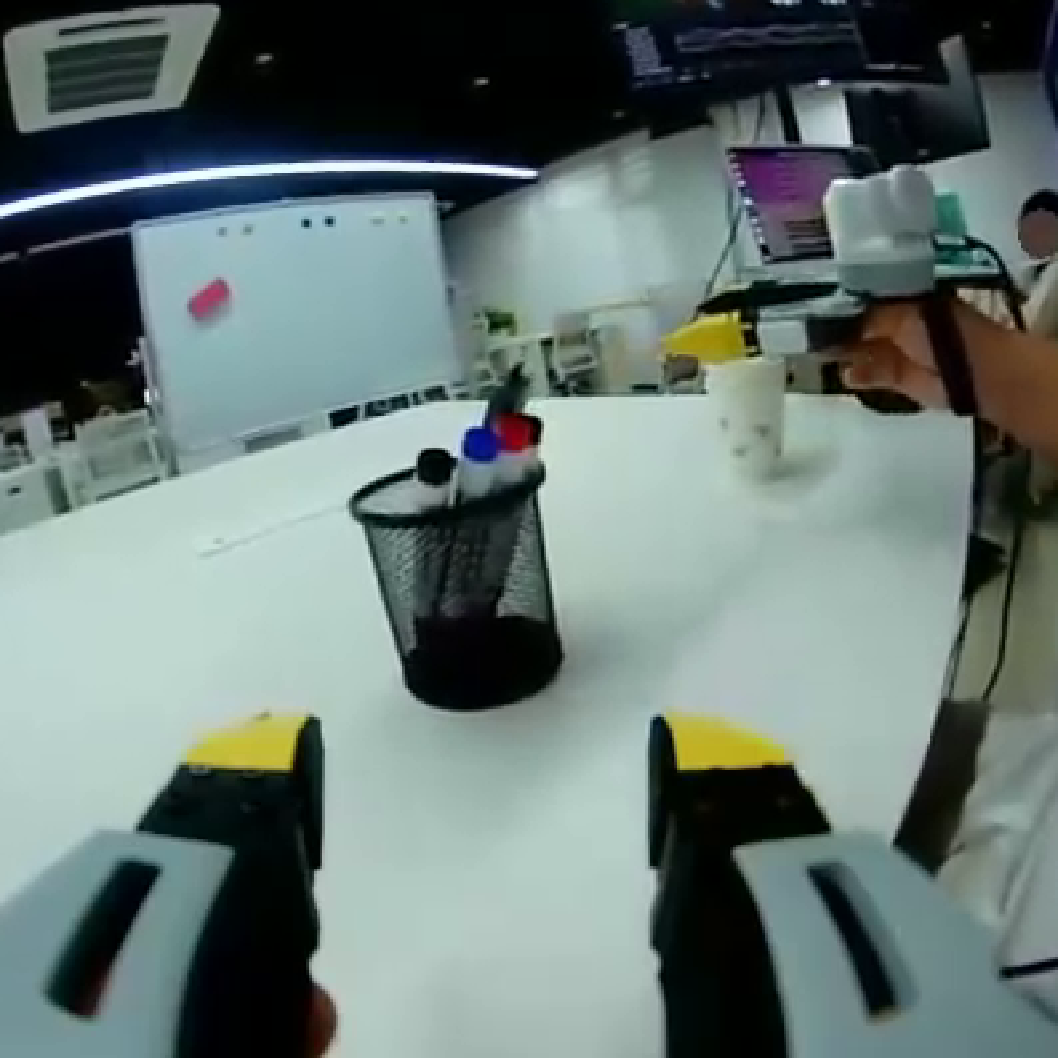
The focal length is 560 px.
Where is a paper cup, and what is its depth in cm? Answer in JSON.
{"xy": [744, 387], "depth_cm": 41.9}
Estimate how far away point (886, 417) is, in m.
0.527
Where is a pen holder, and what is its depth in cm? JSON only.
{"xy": [459, 571], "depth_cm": 22.1}
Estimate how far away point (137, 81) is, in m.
1.845
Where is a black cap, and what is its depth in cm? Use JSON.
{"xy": [438, 465], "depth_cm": 19.9}
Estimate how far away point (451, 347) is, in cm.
167.2
